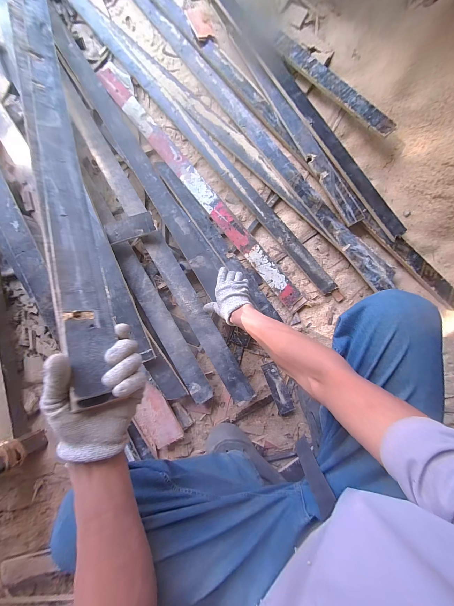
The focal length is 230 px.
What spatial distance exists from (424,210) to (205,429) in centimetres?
91.7

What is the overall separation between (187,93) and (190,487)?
1100 mm

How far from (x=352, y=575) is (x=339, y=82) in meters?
1.010

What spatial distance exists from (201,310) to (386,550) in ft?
1.838

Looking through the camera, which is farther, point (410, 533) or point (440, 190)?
point (440, 190)

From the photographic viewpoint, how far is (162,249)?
0.712 meters

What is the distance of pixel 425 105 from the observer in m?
0.627

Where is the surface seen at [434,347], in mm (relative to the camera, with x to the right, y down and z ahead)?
(299, 65, 330)

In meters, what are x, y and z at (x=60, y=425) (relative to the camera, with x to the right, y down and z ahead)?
(-0.198, 0.145, 0.272)

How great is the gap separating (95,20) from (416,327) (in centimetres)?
136.8

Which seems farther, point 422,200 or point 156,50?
point 156,50

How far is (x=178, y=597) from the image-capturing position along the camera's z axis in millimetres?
322

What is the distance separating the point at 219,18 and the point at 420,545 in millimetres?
1295

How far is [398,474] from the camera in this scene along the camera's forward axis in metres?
0.207

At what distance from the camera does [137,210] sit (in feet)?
2.369

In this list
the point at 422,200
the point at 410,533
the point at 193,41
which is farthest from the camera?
the point at 193,41

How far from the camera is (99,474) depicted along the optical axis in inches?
11.22

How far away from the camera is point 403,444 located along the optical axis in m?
0.204

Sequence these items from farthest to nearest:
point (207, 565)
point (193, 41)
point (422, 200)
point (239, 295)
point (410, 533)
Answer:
point (193, 41) → point (422, 200) → point (239, 295) → point (207, 565) → point (410, 533)

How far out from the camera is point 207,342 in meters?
0.652

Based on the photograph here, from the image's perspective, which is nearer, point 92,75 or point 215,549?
point 215,549

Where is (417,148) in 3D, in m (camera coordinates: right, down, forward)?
(0.546, -0.442, 0.656)

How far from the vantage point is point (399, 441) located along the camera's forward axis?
8.19 inches
